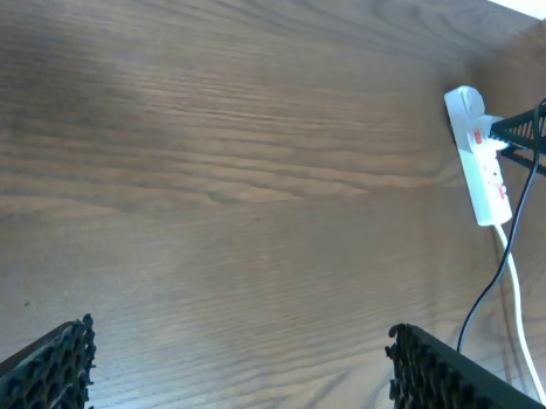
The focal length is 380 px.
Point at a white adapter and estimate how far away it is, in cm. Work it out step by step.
Pixel: (474, 122)
Opposite edges: (468, 86), (501, 224)
Size in pixels = √((501 − 468)² + (224 − 86)²) = 142 px
True size ≈ 20.6 cm
Depth = focal length × true size ÷ size in pixels = 380 × 20.6 ÷ 142 = 55.1 cm
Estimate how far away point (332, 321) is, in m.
0.384
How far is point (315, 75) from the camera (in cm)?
44.5
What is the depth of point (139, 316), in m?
0.293
